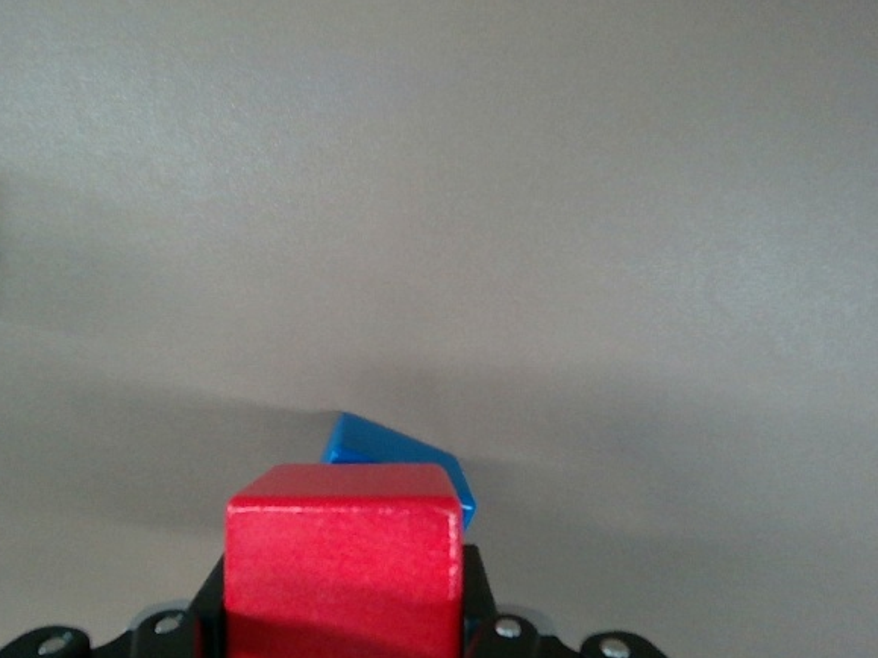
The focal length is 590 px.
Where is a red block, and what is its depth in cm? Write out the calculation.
Pixel: (343, 557)
Edge pixels: (225, 594), (460, 594)
Apparent span = 460 - 225 = 235 px
Real span ~ 5.0 cm
Distance from the camera = focal length * real span / apparent span = 590 * 5.0 / 235 = 12.6 cm
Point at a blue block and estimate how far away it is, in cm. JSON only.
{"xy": [360, 440], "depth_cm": 20.8}
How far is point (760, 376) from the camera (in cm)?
23.3
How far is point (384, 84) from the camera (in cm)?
21.2
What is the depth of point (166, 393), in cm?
23.0
